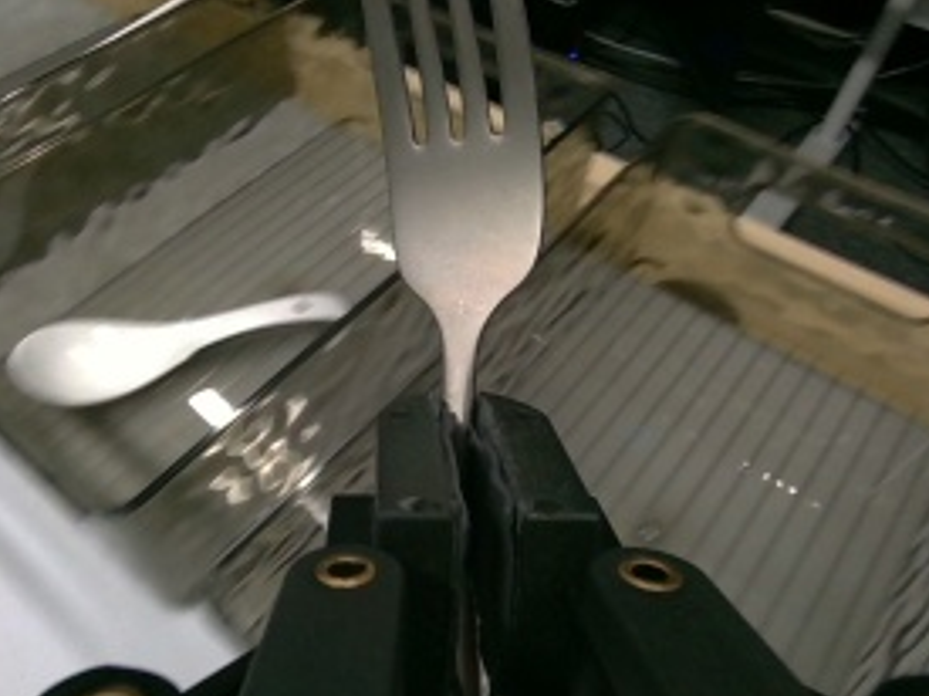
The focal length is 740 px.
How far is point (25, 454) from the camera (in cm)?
29.1
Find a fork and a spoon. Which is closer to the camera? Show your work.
Fork: at (464, 163), depth ≈ 10.8 cm
Spoon: at (86, 359), depth ≈ 29.6 cm
Depths: 10.8 < 29.6
Closer to the camera: fork
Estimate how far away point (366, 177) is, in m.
0.38
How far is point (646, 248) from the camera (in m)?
0.33
